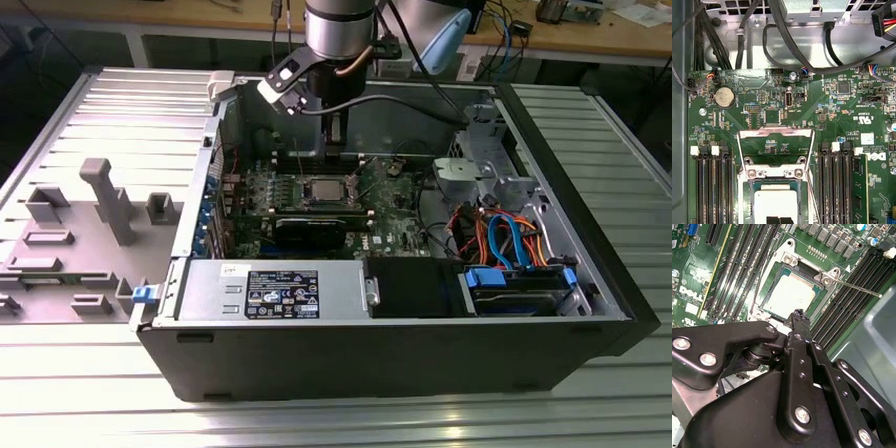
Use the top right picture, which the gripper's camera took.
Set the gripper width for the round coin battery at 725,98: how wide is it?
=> ~2 cm
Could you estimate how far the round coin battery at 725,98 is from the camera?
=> ~22 cm
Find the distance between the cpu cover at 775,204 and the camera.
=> ~21 cm
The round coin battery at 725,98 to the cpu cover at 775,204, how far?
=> ~12 cm
